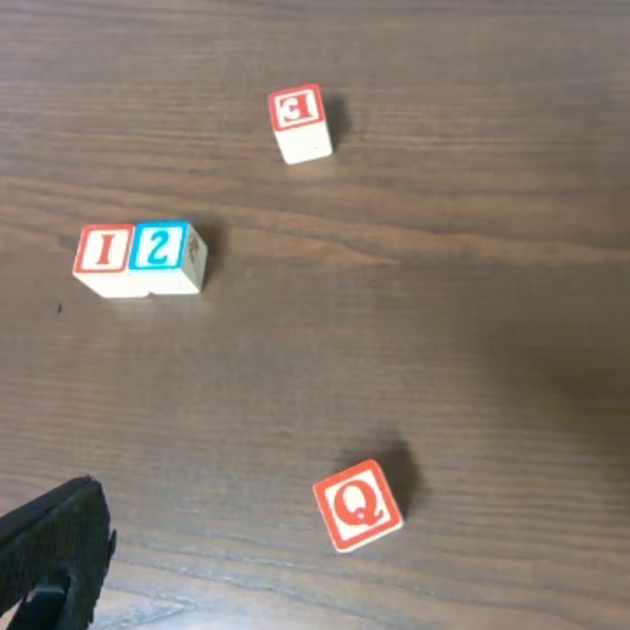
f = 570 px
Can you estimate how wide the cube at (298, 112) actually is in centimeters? 3.1 cm
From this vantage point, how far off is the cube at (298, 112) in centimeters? 32.5 cm
